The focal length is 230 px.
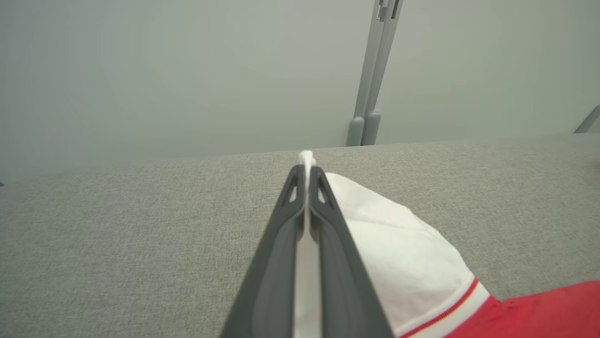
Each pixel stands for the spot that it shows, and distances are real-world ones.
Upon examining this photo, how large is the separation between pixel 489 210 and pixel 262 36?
0.44 meters

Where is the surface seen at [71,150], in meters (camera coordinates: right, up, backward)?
(-0.524, 0.025, -0.498)

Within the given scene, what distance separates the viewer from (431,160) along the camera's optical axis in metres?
0.28

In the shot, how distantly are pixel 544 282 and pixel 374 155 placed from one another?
0.601ft

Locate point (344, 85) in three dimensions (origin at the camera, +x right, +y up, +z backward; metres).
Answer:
(0.099, 0.175, -0.524)

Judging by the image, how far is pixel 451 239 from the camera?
0.609 feet

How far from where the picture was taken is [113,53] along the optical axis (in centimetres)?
39.8

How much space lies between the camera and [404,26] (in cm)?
47.7

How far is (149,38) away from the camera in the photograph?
39.6 cm

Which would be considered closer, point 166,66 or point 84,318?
point 84,318

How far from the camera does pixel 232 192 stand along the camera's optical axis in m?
0.23

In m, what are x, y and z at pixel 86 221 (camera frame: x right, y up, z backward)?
(-0.194, -0.054, -0.197)

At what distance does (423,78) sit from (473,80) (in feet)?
0.50

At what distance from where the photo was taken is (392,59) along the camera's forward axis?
51.9cm

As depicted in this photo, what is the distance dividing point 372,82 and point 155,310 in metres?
0.56

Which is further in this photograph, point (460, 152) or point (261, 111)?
point (261, 111)

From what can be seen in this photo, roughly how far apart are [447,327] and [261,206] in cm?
15.9

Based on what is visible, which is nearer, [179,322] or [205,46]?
[179,322]

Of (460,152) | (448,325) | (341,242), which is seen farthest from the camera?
(460,152)

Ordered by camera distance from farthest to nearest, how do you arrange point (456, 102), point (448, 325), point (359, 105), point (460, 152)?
point (456, 102)
point (359, 105)
point (460, 152)
point (448, 325)

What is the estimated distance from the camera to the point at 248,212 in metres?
0.21

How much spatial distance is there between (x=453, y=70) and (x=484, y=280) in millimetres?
566

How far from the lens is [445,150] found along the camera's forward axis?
0.30 m
